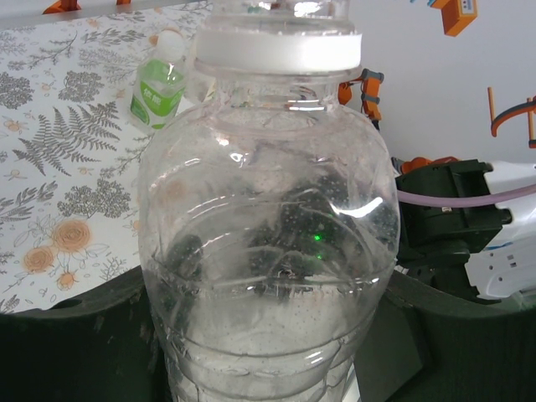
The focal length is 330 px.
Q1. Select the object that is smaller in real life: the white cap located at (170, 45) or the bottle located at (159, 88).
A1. The white cap.

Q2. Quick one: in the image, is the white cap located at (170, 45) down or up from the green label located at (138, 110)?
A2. Up.

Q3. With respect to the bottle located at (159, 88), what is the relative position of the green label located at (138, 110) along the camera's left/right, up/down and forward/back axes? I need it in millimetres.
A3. Left: 43 millimeters, then down: 18 millimeters, then forward: 41 millimeters.

